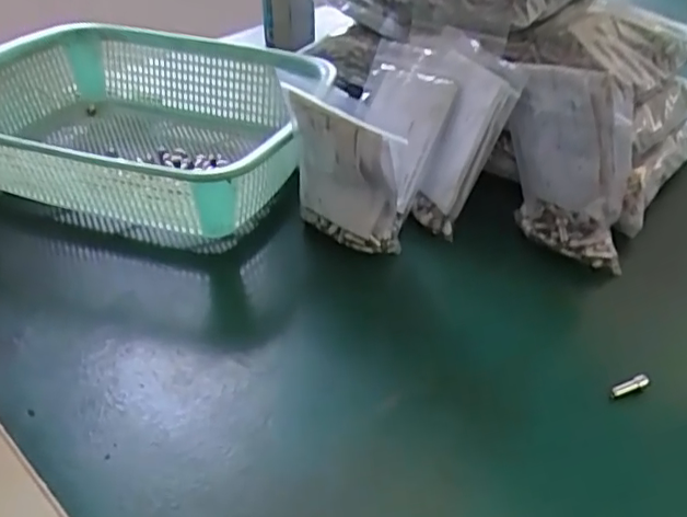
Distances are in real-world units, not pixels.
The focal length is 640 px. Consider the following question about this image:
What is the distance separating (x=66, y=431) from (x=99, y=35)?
0.388m

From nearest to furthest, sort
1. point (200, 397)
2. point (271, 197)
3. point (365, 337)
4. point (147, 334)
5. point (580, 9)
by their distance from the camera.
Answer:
point (200, 397), point (147, 334), point (365, 337), point (271, 197), point (580, 9)

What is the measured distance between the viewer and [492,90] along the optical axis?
17.66 inches

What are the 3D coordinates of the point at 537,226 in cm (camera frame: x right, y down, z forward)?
(14.5, -2.4, 47.6)

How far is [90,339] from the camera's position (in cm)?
40.3

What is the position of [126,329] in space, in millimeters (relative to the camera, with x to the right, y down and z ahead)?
(-140, 46, 411)

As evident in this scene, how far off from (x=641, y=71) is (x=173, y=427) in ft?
1.428

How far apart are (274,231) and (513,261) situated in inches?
7.38

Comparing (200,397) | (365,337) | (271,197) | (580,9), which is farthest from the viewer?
(580,9)

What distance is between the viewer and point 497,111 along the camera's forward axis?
0.438 metres

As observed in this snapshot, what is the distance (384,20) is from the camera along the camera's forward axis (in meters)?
0.606

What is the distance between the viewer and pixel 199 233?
1.511 ft

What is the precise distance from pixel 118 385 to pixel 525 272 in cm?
29.1

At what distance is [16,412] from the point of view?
35.1 cm

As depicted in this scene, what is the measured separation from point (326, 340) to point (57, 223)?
0.235m

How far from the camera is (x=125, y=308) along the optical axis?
1.418 ft

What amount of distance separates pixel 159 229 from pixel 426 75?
9.17 inches

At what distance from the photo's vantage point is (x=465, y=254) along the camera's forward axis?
489mm

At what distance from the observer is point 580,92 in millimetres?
400

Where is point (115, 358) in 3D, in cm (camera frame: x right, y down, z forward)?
(-13.8, 6.0, 38.4)

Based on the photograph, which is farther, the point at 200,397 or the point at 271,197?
the point at 271,197

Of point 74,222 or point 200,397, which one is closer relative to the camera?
point 200,397
